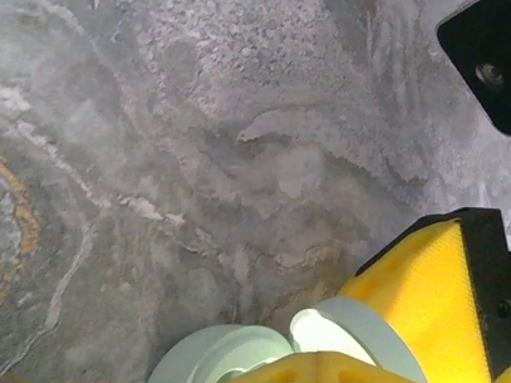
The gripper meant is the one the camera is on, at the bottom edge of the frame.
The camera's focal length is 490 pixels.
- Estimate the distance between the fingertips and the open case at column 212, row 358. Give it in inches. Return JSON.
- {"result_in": 0.8}
